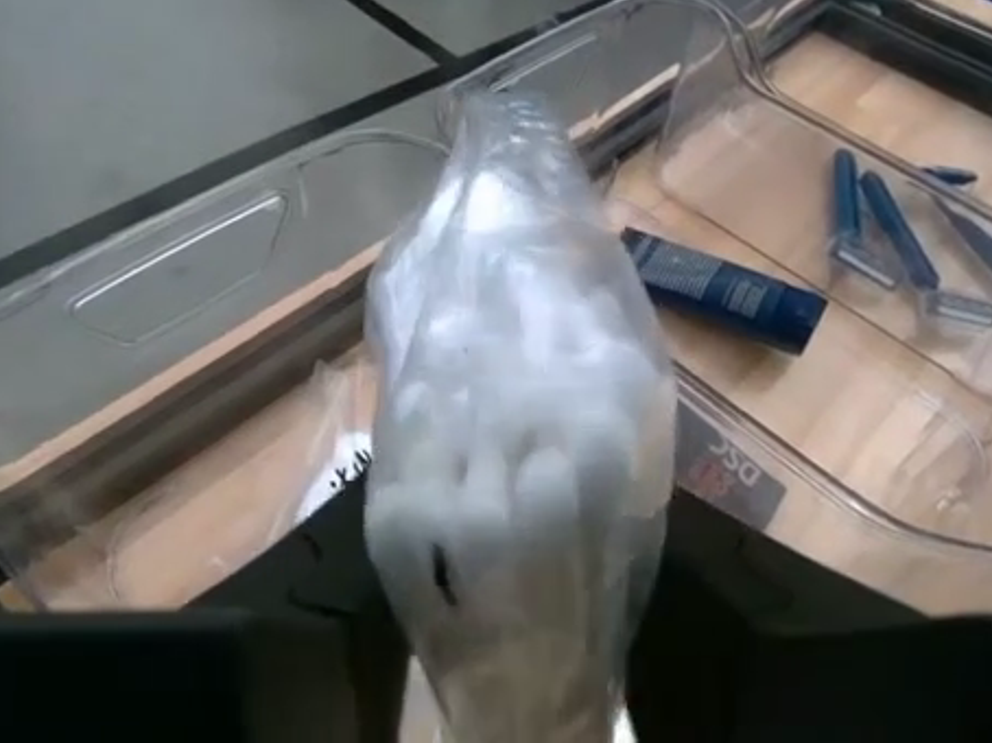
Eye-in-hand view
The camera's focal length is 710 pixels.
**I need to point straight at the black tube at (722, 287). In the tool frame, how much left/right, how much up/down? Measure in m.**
0.119 metres to the right, 0.026 metres down

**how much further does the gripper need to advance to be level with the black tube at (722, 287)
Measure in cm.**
21.9 centimetres

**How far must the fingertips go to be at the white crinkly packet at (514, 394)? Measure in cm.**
4.5 centimetres

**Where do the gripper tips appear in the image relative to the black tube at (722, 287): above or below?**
below

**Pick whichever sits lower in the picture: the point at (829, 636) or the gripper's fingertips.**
the point at (829, 636)

